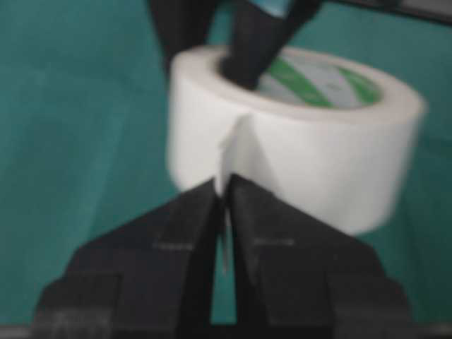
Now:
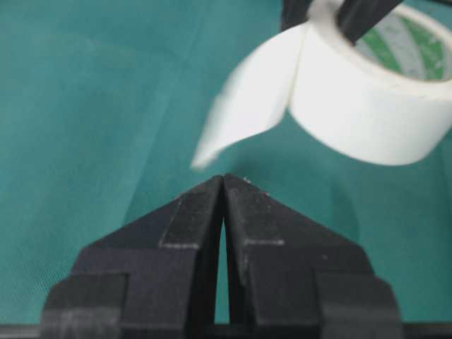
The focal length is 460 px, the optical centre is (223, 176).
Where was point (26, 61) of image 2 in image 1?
out of view
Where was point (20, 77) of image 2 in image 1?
out of view
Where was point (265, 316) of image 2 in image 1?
on the gripper
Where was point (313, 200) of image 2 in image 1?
hidden
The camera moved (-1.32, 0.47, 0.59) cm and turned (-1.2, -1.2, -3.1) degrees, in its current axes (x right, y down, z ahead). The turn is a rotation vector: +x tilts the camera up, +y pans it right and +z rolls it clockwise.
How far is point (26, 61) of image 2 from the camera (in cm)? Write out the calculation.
In image 1: out of view, so can't triangulate
Depth ≈ 39.3 cm
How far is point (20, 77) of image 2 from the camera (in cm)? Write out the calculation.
In image 1: out of view, so can't triangulate
Depth ≈ 38.0 cm
